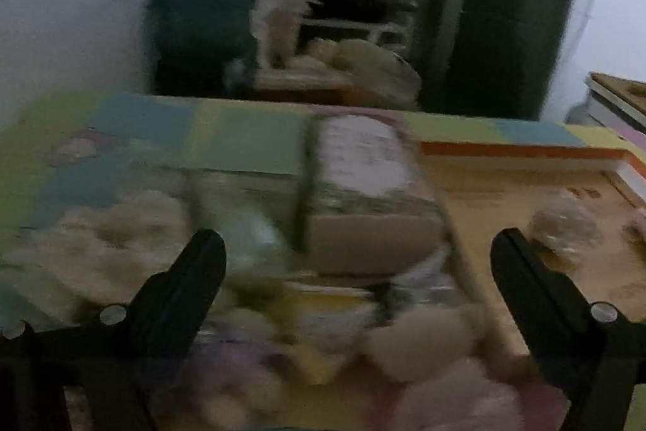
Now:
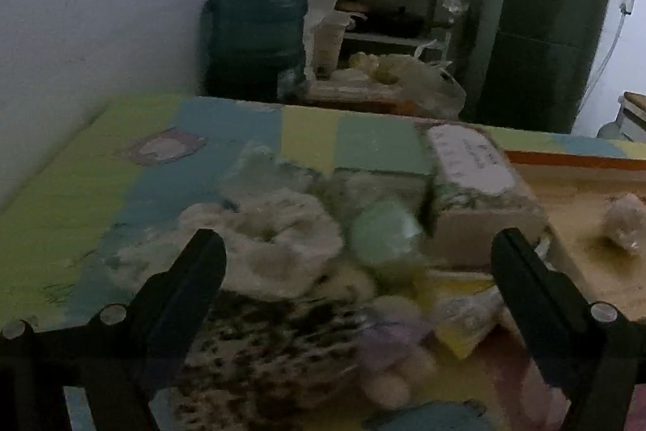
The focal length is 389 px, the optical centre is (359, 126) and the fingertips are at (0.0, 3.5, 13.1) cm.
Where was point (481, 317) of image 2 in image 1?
[342, 338]
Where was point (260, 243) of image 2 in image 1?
[112, 249]
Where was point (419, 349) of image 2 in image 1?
[261, 371]
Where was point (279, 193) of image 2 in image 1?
[149, 196]
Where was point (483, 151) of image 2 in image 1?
[381, 145]
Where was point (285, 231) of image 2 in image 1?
[141, 237]
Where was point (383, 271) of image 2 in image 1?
[235, 281]
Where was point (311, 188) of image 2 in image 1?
[182, 191]
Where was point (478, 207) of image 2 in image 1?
[352, 211]
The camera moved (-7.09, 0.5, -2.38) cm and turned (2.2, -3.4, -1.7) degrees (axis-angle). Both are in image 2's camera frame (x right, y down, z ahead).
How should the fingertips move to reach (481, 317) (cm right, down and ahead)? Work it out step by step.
Same point in image 1: (342, 338)
Lens distortion: too large to triangulate
Estimated depth: about 19.6 cm
Right of the camera: about 7.0 cm
Down from the camera: about 10.9 cm
Offset = (right, down, depth) - fingertips = (7.0, 10.9, 19.6) - (0.0, 3.5, 13.1) = (7.0, 7.4, 6.5) cm
Between the fingers? no
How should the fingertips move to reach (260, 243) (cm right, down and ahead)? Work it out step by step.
Same point in image 1: (112, 249)
Lens distortion: too large to triangulate
Estimated depth: about 19.5 cm
Right of the camera: about -5.3 cm
Down from the camera: about 6.2 cm
Offset = (right, down, depth) - fingertips = (-5.3, 6.2, 19.5) - (0.0, 3.5, 13.1) = (-5.3, 2.7, 6.4) cm
Between the fingers? no
